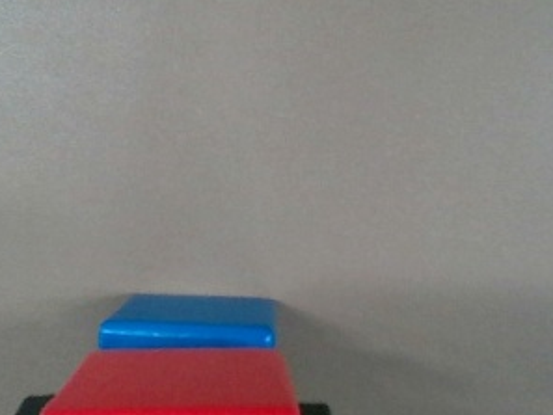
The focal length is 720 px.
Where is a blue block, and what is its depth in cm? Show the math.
Location: (153, 321)
Endpoints: (103, 321), (274, 321)
Apparent size = 274 - 103 = 171 px
Physical size ≈ 5.0 cm
Depth = focal length · physical size / apparent size = 720 · 5.0 / 171 = 21.1 cm
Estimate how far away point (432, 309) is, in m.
0.245
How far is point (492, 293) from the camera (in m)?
0.243
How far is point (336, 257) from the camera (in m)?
0.246
